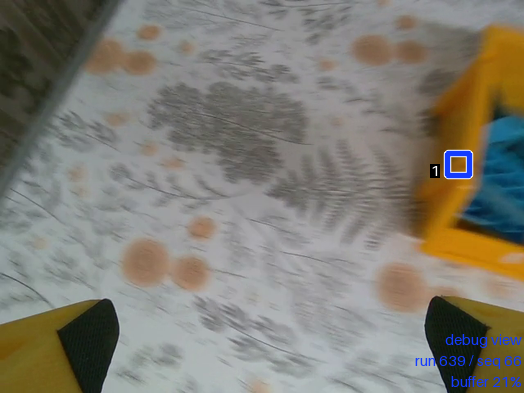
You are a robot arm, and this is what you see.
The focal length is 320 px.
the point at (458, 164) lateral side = right
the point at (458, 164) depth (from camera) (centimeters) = 22.2
